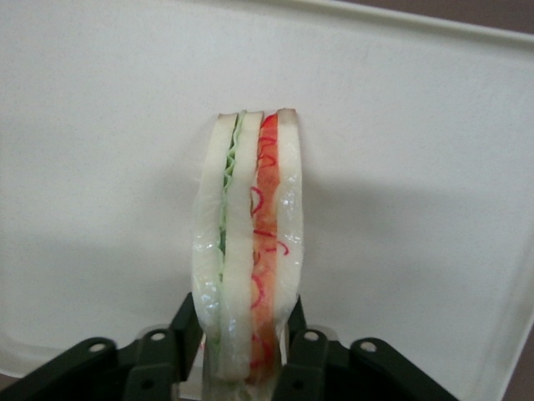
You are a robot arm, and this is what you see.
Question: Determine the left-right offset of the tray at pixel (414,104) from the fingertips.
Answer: right: 9.8 centimetres

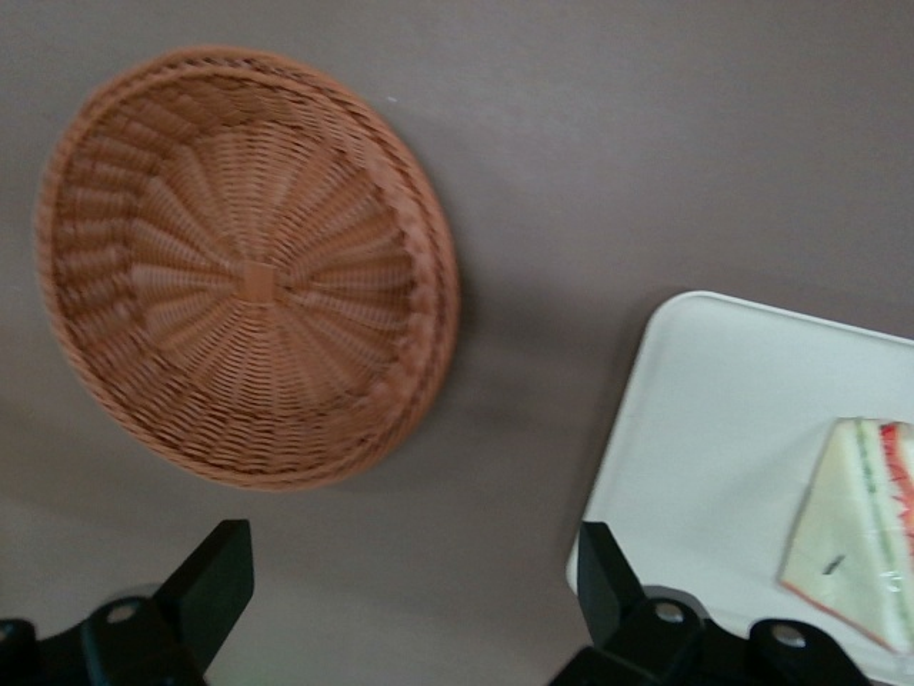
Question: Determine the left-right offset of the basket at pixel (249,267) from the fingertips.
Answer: left: 14.0 centimetres

